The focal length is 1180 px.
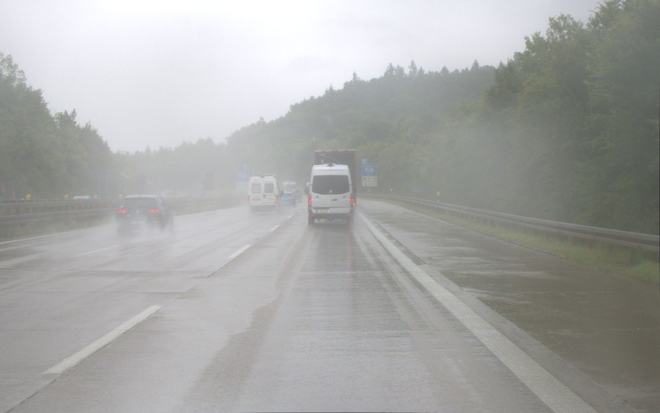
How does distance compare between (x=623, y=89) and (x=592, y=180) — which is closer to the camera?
(x=623, y=89)

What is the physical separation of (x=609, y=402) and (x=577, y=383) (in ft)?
2.77

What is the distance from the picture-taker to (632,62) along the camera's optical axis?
36.4 metres

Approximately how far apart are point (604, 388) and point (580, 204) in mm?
38734

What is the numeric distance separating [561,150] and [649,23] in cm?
1523

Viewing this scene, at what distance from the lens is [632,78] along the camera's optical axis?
120 feet

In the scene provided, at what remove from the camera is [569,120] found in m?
54.1

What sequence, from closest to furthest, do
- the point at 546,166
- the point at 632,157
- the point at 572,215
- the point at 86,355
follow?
the point at 86,355
the point at 632,157
the point at 572,215
the point at 546,166

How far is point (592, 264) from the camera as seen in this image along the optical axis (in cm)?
2529

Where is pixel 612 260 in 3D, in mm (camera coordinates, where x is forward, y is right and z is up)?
(25372, 6131, -1244)

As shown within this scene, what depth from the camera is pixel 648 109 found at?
124 feet

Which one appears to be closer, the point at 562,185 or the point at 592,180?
the point at 592,180

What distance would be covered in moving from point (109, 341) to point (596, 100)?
38.1 meters

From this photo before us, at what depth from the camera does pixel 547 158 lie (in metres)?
56.5

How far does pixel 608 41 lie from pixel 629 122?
4.81 meters

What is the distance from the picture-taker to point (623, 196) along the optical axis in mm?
37101

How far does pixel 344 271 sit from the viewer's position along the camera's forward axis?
49.3 meters

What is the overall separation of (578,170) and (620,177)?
7.81 meters

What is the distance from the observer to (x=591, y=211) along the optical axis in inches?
1862

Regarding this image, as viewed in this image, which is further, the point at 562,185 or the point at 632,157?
the point at 562,185

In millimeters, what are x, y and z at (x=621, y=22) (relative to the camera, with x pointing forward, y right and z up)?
(44671, 11129, 6776)

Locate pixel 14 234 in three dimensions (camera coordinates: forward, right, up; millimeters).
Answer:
(38717, -10308, -1052)

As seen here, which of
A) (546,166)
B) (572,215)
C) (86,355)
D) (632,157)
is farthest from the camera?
(546,166)
